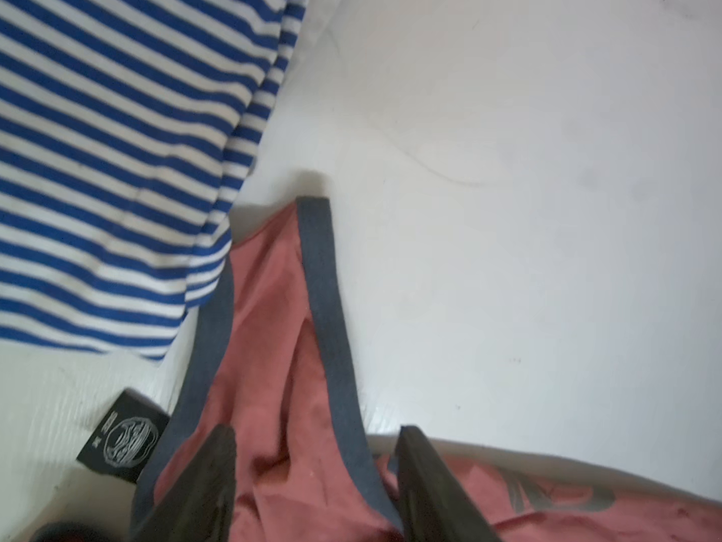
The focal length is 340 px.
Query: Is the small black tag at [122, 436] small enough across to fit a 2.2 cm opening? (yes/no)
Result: No
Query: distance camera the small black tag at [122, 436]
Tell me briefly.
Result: The depth of the small black tag at [122, 436] is 0.188 m.
